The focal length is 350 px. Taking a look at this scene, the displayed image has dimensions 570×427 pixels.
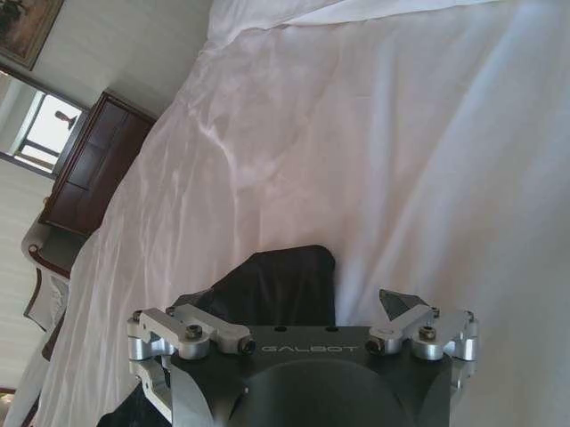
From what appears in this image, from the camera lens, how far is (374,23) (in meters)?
0.343

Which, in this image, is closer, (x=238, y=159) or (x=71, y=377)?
(x=238, y=159)

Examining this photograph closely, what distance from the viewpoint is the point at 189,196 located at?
0.600 m

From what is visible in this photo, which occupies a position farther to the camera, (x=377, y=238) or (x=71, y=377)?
(x=71, y=377)

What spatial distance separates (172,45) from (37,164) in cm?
149.7

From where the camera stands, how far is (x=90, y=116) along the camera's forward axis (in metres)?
2.519

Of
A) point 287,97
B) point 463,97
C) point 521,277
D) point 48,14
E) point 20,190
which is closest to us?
point 521,277

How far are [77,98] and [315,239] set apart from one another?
320.3 cm

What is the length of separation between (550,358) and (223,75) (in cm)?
74.9

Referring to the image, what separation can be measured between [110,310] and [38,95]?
2.796 metres

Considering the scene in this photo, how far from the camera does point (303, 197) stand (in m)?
0.327

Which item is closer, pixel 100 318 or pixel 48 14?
pixel 100 318

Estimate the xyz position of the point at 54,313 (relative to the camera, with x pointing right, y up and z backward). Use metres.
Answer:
(-1.807, -0.776, -2.755)

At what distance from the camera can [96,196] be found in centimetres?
271.6

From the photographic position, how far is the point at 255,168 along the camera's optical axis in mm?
449

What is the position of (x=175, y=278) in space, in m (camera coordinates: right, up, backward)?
(-0.151, -0.089, -0.495)

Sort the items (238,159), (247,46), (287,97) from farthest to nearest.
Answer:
(247,46), (238,159), (287,97)

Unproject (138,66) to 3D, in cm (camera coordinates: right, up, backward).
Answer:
(-119.7, 126.5, -290.1)

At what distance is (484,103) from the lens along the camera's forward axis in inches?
8.33

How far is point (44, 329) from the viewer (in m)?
3.241

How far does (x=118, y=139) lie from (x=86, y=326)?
83.74 inches

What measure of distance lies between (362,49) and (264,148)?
6.66 inches

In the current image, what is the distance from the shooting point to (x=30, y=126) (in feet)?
9.060
